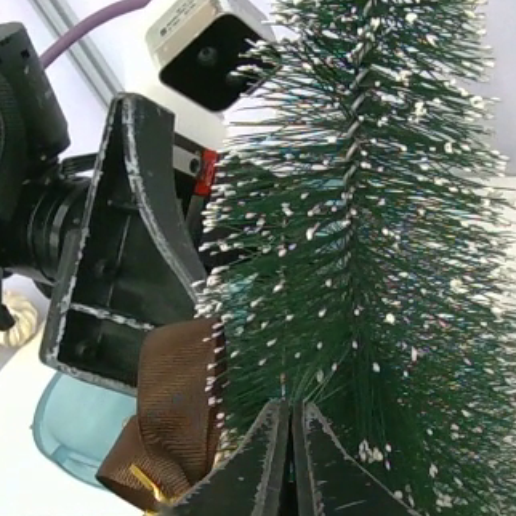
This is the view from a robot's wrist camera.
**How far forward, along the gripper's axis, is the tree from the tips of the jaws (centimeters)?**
Only counting the approach direction, the tree is forward of the fingertip plane by 1.7 centimeters.

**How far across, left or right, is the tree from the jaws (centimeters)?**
The side-to-side move that centers the gripper on the tree is 1.7 centimeters right.

